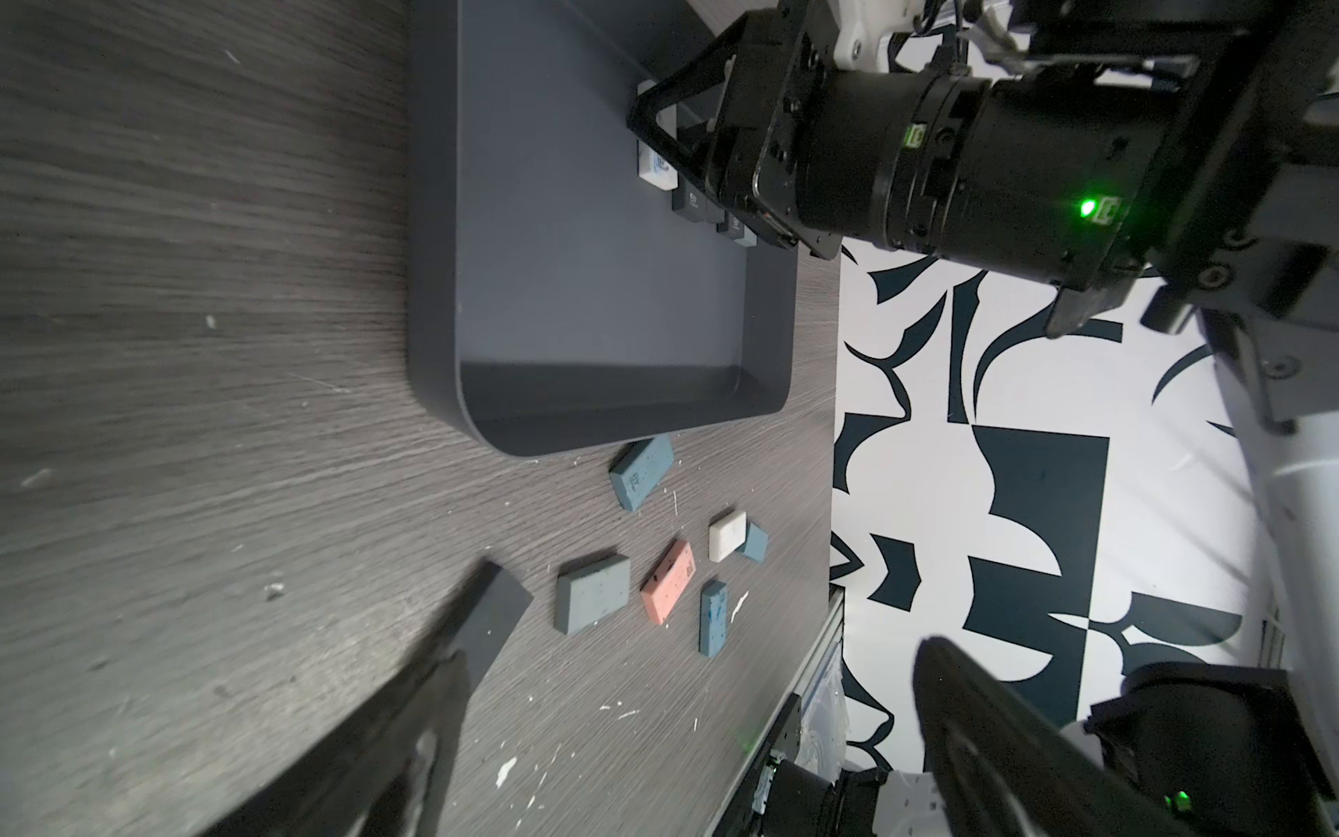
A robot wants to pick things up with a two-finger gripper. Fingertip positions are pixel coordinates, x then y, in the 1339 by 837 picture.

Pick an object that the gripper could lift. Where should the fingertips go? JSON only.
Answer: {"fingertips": [[588, 635], [593, 541]]}

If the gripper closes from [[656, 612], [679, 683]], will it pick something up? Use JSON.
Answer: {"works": false, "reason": "finger_hits_object"}

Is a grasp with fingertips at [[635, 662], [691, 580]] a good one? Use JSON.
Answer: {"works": false, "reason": "misses"}

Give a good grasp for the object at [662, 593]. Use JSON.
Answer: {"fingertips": [[634, 621], [690, 539]]}

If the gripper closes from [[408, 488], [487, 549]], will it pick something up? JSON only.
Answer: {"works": false, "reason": "misses"}

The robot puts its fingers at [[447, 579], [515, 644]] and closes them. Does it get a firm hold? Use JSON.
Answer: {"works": true}

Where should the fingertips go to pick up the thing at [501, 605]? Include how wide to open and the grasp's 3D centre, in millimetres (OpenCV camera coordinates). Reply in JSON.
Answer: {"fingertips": [[448, 583], [514, 641]], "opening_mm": 47, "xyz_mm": [-81, 81, 192]}

